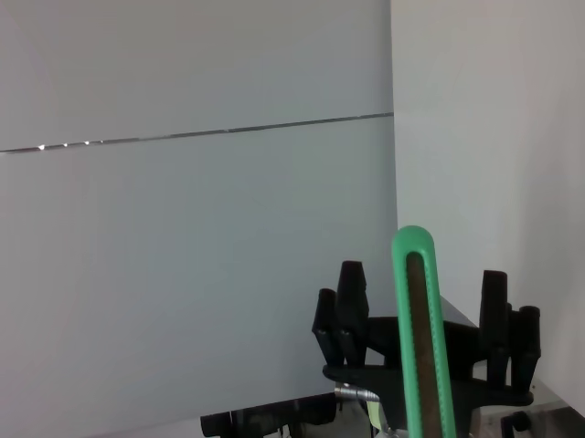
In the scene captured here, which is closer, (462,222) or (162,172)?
(462,222)

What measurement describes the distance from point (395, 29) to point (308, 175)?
206 mm

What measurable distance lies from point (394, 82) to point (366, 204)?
6.48 inches

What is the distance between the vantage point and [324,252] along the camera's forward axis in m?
0.75

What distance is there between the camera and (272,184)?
2.361 ft

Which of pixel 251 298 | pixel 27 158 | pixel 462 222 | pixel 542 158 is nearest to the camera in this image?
pixel 542 158

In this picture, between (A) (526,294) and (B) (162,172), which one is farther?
(B) (162,172)

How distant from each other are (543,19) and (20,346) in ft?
2.27

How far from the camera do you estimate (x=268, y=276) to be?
2.457 ft

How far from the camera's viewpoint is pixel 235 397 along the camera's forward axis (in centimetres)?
78.5

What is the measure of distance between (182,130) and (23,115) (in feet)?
0.59

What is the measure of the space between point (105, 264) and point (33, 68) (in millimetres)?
247

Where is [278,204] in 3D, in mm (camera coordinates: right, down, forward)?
(-27, -20, 727)

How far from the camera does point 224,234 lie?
2.380ft

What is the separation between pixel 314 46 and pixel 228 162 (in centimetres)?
17.9

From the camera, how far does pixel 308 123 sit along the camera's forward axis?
2.323 ft

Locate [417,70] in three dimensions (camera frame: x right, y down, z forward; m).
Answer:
(0.130, -0.164, 0.609)

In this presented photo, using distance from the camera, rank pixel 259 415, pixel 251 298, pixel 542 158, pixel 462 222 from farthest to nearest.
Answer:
pixel 259 415 → pixel 251 298 → pixel 462 222 → pixel 542 158

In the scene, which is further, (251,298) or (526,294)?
(251,298)

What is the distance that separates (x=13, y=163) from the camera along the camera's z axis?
665 mm

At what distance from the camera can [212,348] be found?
2.498 feet

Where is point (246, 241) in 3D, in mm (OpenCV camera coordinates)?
(-69, 28, 732)

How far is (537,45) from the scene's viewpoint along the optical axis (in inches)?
15.43
